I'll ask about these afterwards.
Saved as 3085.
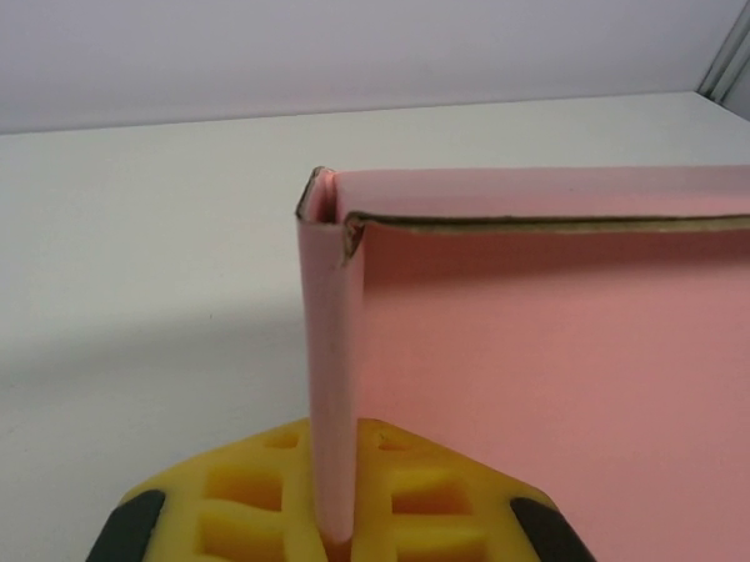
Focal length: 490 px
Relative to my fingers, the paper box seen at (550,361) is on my right.
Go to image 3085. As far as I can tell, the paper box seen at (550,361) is 114 mm from the camera.
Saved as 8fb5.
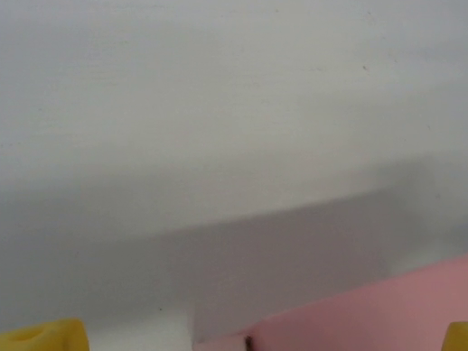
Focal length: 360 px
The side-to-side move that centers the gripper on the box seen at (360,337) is 35 mm to the right.
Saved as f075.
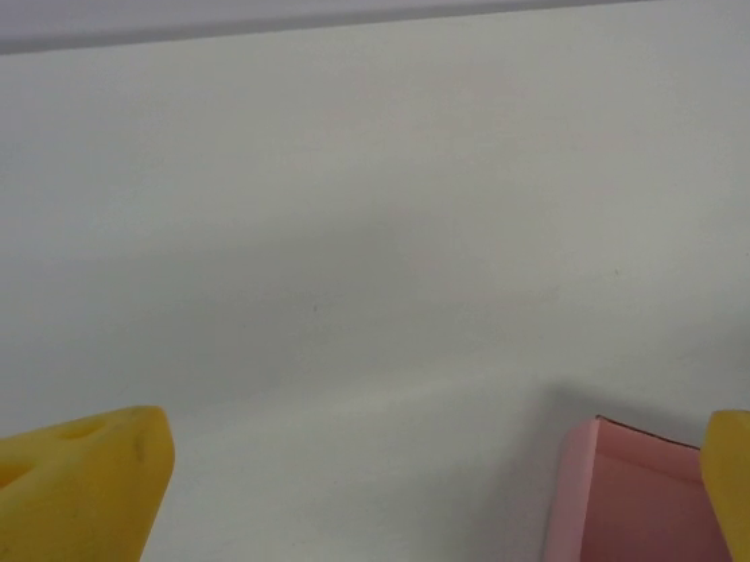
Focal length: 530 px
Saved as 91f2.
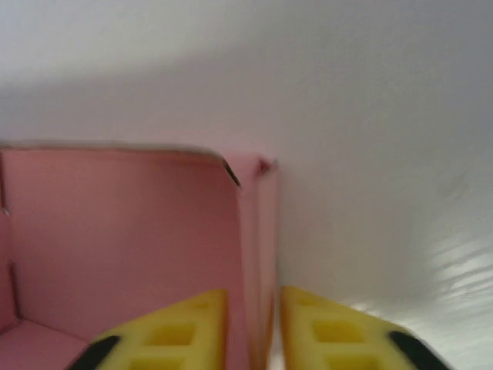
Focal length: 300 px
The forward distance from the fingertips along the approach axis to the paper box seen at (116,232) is 40 mm.
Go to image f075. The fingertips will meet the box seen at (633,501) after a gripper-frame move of 103 mm to the right, 170 mm down and 117 mm forward.
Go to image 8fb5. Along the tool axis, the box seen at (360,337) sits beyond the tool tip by 27 mm.
